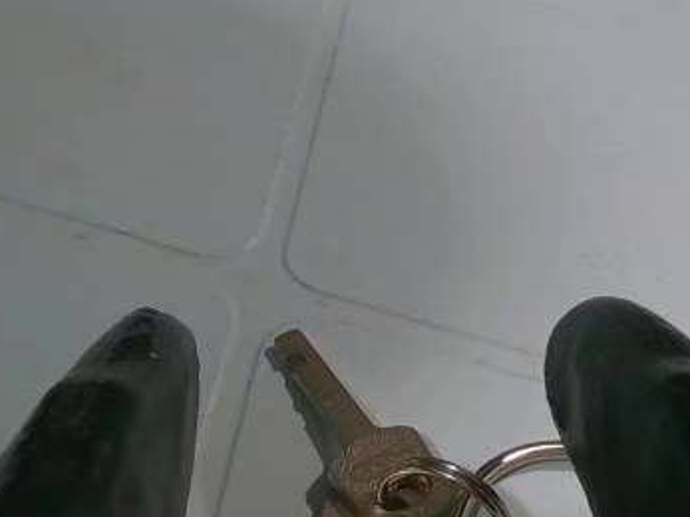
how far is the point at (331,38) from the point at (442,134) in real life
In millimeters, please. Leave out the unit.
37
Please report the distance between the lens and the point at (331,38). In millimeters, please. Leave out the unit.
180
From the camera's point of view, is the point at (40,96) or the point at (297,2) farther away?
point at (297,2)
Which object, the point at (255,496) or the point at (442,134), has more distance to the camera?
point at (442,134)
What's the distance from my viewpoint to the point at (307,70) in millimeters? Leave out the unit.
172
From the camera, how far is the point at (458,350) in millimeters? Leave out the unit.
129
